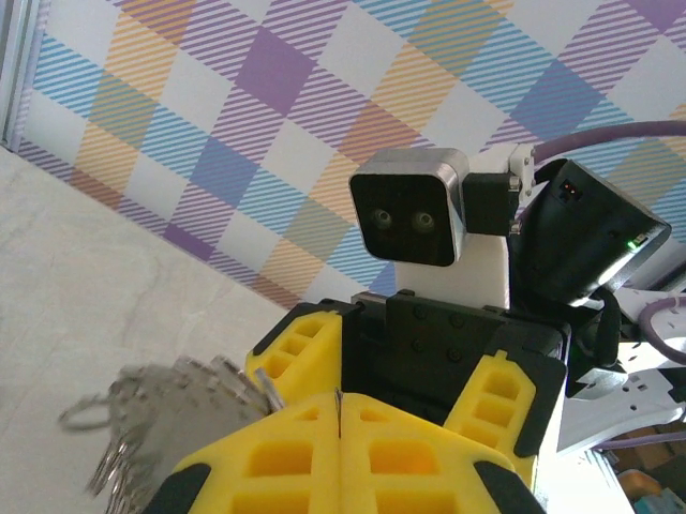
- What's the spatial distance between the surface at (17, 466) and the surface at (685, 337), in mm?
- 530 millimeters
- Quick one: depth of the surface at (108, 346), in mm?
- 472 millimeters
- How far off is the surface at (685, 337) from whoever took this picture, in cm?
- 29.7 centimeters
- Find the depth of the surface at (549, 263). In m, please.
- 0.204 meters
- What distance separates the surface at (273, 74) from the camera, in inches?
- 23.3 inches
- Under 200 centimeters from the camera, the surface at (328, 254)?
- Yes
